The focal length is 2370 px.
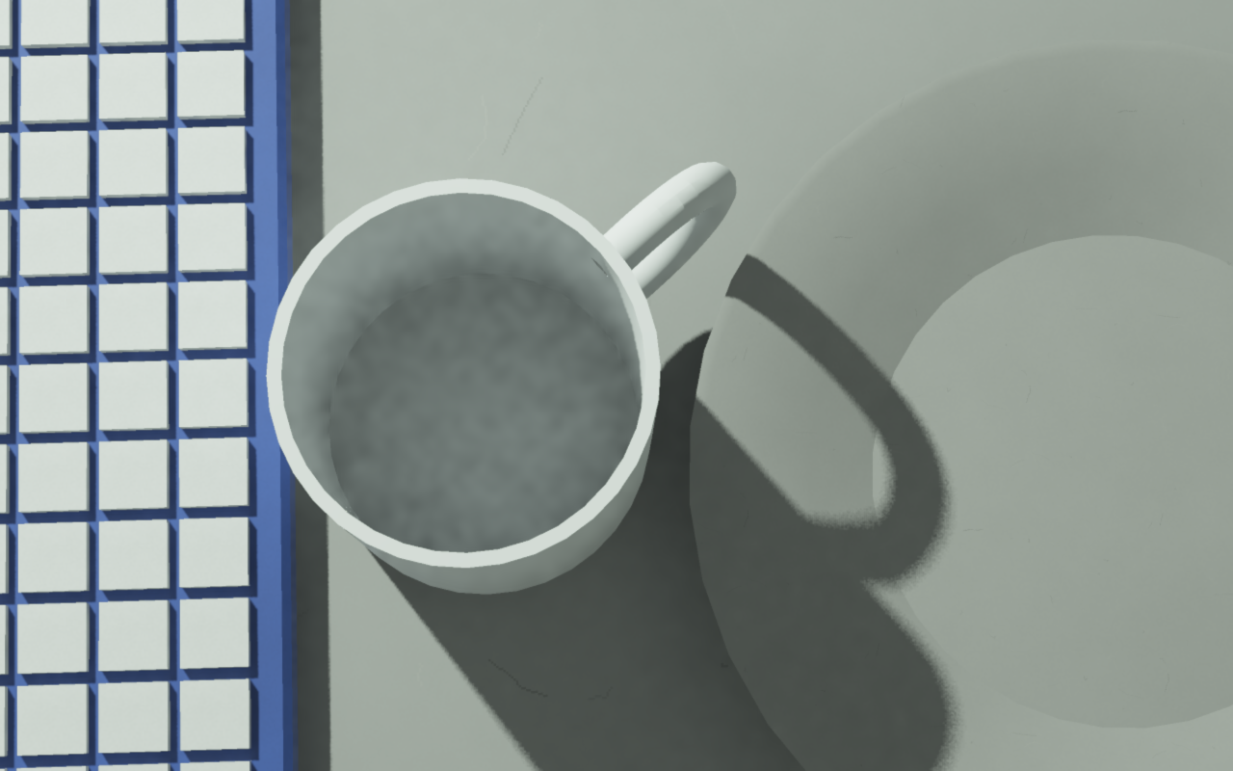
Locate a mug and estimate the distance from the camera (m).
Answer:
[481,372], 0.579 m

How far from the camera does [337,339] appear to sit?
557 millimetres

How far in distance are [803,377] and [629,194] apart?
65 mm

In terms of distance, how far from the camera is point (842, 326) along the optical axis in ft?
1.887

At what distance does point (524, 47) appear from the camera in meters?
0.596

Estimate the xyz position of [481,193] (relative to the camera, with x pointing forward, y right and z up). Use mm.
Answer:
(496, -28, 40)

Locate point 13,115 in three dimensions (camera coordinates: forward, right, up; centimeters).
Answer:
(57.8, -14.7, 6.6)

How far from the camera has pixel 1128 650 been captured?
22.46 inches

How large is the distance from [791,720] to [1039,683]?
63 mm

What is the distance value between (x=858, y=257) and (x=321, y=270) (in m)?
0.143

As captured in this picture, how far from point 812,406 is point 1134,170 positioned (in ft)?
0.325

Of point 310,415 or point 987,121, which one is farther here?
point 987,121

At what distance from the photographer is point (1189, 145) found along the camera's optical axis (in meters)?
0.580

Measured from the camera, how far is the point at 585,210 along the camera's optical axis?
1.934 ft

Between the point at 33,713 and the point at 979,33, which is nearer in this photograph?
the point at 33,713

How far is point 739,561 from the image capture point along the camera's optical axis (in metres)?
0.560

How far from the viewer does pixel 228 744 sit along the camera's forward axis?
0.553 m
